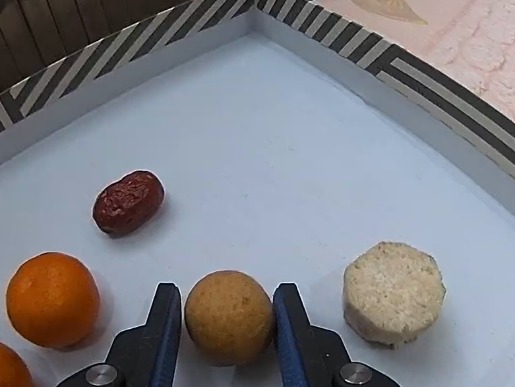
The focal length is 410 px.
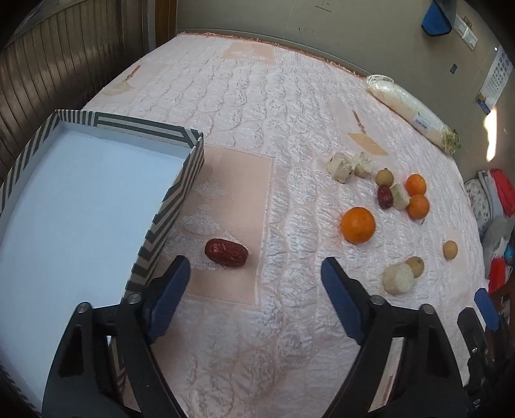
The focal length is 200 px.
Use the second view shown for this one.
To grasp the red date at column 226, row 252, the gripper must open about 1.8 centimeters.
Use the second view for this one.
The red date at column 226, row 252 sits 12.5 centimeters from the camera.
